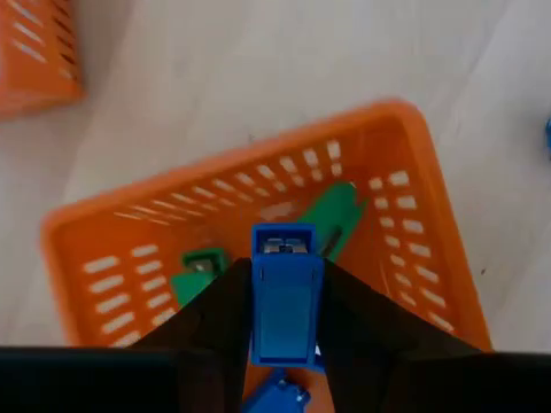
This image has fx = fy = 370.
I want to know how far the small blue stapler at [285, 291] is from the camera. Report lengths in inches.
3.4
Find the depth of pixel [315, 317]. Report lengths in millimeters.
90
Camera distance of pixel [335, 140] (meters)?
0.107
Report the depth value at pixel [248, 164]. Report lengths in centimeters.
10.6
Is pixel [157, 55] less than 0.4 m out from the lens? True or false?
True
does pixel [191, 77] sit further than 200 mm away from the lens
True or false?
False
